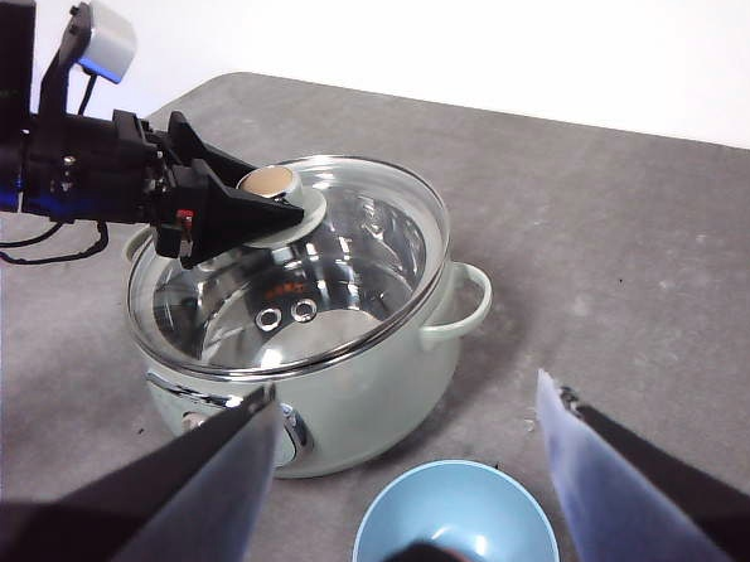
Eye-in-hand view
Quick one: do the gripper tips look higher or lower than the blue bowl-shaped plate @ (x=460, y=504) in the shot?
The gripper tips are higher in the shot.

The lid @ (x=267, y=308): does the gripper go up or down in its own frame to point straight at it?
In the gripper frame, the vertical direction toward the lid @ (x=267, y=308) is down.

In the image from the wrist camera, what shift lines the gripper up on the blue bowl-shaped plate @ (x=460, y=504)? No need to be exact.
Go 32 mm to the right and 201 mm down.

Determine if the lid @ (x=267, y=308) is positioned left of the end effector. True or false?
true

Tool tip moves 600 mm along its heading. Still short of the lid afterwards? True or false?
false

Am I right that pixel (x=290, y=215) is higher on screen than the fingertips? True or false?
True.

